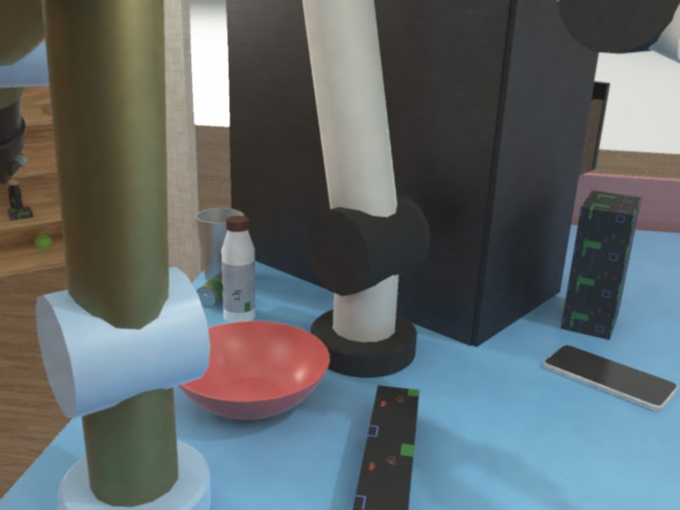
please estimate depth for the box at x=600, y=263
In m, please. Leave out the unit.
0.903
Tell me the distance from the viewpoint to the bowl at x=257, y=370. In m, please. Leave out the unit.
0.815
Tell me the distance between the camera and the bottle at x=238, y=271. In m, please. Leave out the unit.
0.915
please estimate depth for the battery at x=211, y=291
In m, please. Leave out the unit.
0.970
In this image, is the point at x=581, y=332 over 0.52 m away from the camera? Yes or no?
yes
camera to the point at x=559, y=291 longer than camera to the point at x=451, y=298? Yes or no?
yes
